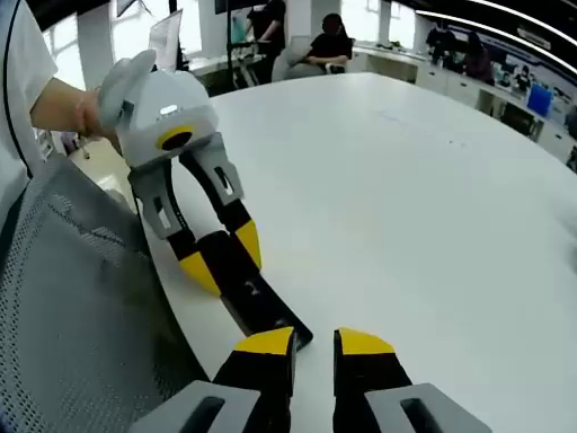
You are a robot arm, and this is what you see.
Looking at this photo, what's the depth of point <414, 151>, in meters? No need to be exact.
about 0.40m
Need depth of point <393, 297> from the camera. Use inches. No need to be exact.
about 8in
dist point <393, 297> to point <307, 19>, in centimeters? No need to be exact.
about 385cm
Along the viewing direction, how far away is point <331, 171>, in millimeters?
about 349mm
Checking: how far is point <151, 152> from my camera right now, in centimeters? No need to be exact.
about 14cm
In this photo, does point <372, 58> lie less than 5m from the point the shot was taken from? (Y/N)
Y
